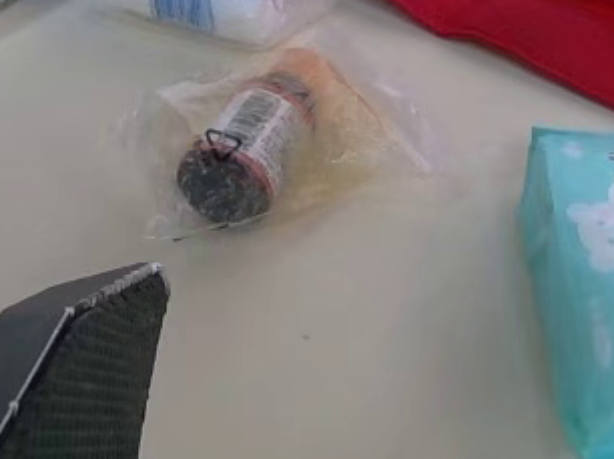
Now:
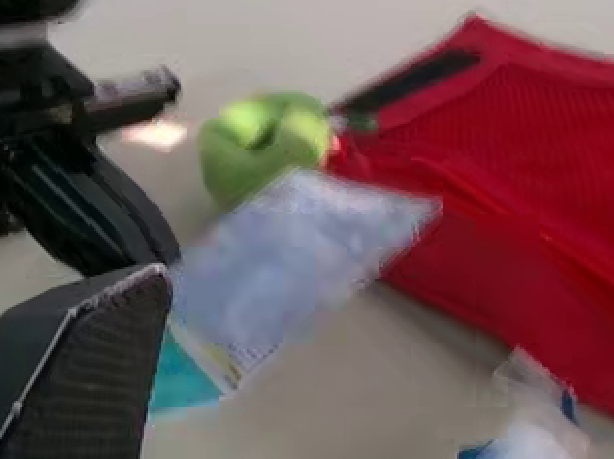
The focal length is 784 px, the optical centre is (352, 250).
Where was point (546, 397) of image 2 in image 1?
out of view
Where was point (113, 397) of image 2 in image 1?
on the gripper
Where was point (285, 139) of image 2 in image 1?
out of view
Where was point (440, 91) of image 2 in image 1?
out of view
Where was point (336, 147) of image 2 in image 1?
out of view
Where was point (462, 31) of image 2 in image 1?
out of view
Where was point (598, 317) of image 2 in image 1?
out of view
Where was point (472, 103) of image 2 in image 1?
out of view
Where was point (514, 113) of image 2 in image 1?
out of view
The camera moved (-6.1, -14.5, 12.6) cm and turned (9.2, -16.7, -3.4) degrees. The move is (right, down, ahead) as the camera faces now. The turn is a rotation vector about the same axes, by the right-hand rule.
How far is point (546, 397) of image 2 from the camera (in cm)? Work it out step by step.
In image 1: out of view, so can't triangulate
Depth by eye ≈ 23.5 cm
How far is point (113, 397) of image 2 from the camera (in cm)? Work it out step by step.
In image 1: it moves with the camera, so can't triangulate
Depth by eye ≈ 8.1 cm
